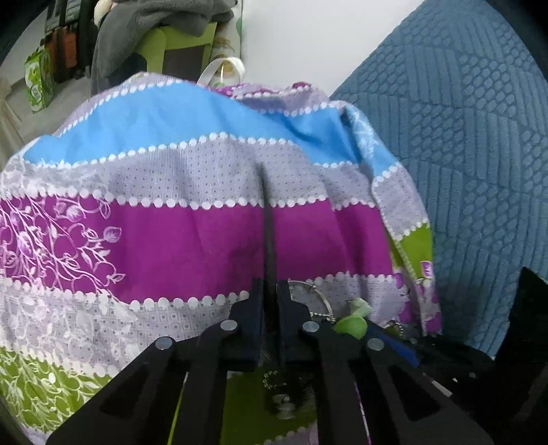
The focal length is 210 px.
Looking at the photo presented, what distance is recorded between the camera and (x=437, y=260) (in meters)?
0.156

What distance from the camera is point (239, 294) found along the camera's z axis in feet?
0.417

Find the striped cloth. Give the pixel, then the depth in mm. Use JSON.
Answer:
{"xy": [171, 246], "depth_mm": 119}

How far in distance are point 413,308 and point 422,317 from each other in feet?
0.055

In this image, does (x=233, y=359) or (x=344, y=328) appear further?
(x=344, y=328)

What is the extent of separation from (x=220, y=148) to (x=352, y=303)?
0.503 ft

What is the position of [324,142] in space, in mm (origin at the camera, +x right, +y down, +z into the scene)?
(57, -90, 198)

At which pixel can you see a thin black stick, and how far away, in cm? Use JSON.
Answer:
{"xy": [269, 233], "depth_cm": 14.6}

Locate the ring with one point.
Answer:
(313,288)

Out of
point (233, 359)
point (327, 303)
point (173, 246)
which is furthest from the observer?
point (327, 303)

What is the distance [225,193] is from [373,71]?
0.660ft

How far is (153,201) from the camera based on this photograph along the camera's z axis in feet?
0.406

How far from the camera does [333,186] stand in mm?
189

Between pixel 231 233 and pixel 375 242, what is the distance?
0.116 metres

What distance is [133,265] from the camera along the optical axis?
4.08 inches

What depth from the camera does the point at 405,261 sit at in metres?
0.157

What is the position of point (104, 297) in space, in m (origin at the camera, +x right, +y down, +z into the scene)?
(-0.096, 0.040, 0.091)

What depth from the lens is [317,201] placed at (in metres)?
0.170

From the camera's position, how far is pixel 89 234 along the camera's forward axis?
90mm

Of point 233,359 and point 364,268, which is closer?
point 233,359
